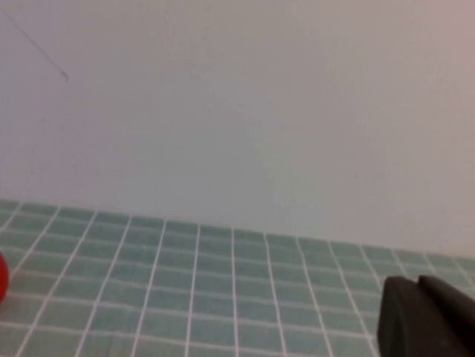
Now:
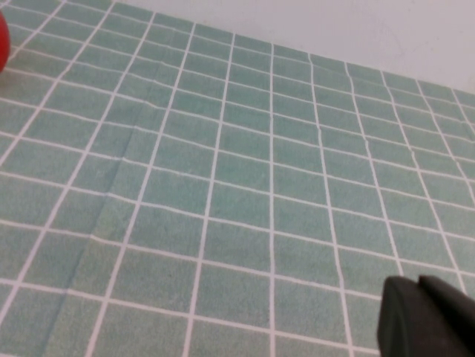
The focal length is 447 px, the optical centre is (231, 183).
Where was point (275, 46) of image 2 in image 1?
[235, 231]
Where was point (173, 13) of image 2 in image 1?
[146, 214]
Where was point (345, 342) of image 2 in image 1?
out of view
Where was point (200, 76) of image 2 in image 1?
[171, 271]
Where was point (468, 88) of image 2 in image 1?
[406, 247]
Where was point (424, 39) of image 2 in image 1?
[358, 214]
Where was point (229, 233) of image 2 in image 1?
out of view
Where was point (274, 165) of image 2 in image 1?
[239, 352]
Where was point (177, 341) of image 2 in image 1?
out of view
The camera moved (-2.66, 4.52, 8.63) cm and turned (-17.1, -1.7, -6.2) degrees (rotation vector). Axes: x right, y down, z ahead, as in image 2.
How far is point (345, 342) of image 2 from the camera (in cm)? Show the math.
Match in image 1: out of view, so can't triangulate
Estimated depth: about 27.8 cm
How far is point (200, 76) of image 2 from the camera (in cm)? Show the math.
Match in image 1: (171, 271)
Lens distortion: small
Without the rotation = (171, 271) rotated by (17.1, 1.7, 6.2) degrees = (183, 130)
Shift in y = 130 - 76 = 54 px
Pixels from centre = 130 - 183 = -53 px
Depth = (focal length * move down - pixels from centre * move ahead) / shift = (447 * 4.52 - (-53) * 8.63) / 54 = (2020.44 - (-457.39)) / 54 = 2477.83 / 54 = 45.9 cm
